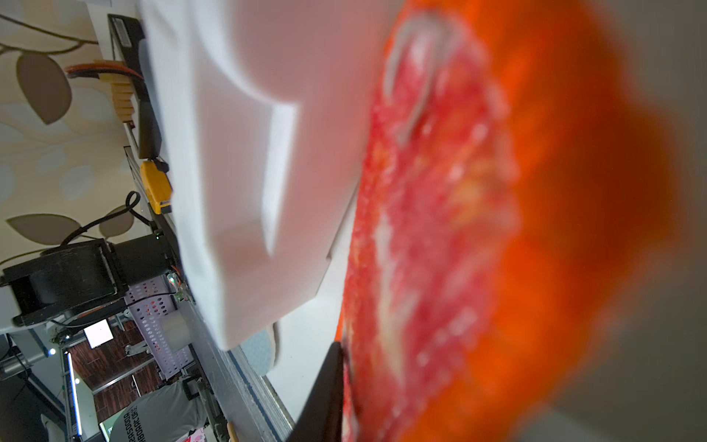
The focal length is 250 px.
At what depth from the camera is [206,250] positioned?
0.205 feet

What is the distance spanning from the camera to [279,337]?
176 millimetres

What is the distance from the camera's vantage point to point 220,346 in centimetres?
9.7

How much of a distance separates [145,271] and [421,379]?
0.47m

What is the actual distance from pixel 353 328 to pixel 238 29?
0.228ft

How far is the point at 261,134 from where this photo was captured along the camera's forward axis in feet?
0.16

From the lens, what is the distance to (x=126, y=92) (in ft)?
0.74

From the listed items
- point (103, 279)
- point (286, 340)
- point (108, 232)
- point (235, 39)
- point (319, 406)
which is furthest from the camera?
point (108, 232)

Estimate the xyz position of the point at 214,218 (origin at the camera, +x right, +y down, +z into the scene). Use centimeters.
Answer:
(-3.4, 0.1, 5.9)

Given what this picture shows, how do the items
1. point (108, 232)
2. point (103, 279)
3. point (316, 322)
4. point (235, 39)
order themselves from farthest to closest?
point (108, 232), point (103, 279), point (316, 322), point (235, 39)

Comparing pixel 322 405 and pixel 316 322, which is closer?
pixel 322 405

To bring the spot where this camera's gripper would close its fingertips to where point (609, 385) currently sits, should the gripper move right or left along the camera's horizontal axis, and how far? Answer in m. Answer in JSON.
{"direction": "right", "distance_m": 0.049}

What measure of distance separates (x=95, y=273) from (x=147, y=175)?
0.17 metres

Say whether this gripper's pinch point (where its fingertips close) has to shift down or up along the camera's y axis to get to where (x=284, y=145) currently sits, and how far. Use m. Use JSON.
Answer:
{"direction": "up", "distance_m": 0.064}

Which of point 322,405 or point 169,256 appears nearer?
point 322,405

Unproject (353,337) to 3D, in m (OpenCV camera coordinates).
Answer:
(-0.002, 0.034, 0.074)

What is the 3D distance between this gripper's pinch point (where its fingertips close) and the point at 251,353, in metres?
0.18

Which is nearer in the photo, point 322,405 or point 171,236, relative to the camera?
point 322,405

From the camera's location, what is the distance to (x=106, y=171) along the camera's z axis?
1.856 feet

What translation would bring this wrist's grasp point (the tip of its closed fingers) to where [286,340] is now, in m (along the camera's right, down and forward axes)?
(-0.050, 0.028, 0.073)

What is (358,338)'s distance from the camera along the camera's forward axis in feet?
0.23

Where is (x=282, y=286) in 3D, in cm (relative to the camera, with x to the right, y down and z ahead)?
(-2.9, 2.4, 9.3)

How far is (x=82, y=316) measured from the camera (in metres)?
0.33

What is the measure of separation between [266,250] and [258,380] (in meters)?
0.25

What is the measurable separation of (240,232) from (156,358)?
1020 mm

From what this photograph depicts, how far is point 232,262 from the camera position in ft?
0.22

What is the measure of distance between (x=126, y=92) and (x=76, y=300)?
0.28m
